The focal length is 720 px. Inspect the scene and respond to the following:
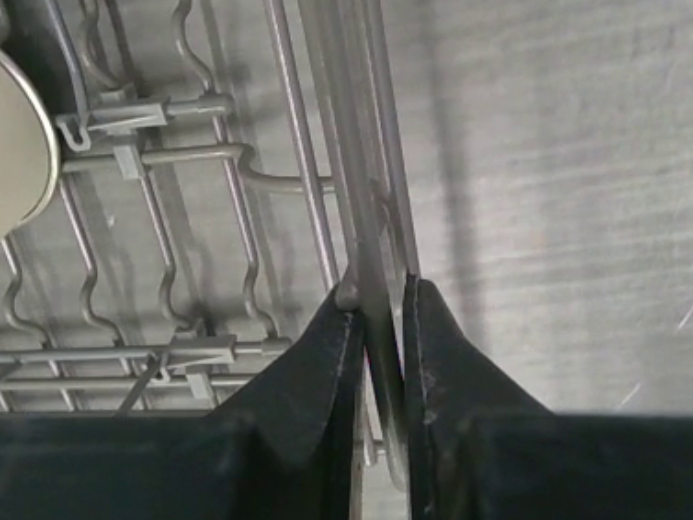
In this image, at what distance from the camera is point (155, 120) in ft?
0.699

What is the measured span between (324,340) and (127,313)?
0.169 meters

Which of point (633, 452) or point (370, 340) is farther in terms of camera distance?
point (370, 340)

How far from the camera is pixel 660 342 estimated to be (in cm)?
22.9

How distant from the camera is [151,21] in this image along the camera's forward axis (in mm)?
207

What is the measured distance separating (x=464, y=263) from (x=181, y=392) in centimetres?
11.7

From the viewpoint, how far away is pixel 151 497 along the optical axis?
1.32 inches

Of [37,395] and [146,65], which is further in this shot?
[37,395]

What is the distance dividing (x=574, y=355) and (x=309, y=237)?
0.096 meters

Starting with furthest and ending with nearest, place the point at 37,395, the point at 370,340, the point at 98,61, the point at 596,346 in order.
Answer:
the point at 37,395 → the point at 596,346 → the point at 98,61 → the point at 370,340

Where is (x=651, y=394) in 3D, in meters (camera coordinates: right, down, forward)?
(0.103, 0.045, 0.239)

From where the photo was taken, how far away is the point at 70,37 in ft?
0.691

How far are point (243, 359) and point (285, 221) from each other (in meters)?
0.056

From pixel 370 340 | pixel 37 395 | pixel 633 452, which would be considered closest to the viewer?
pixel 633 452

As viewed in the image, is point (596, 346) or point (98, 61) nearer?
point (98, 61)

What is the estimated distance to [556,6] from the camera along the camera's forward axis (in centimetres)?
18.6

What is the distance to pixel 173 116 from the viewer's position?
21.6cm

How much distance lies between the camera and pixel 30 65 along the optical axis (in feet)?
0.704

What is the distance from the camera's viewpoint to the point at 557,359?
239mm

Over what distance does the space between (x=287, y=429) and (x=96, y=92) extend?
17.2 cm

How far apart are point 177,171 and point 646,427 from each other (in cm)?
21.0

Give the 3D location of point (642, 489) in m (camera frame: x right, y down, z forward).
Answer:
(0.013, 0.010, 0.032)

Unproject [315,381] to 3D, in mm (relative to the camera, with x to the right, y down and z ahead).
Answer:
(-4, 15, 92)
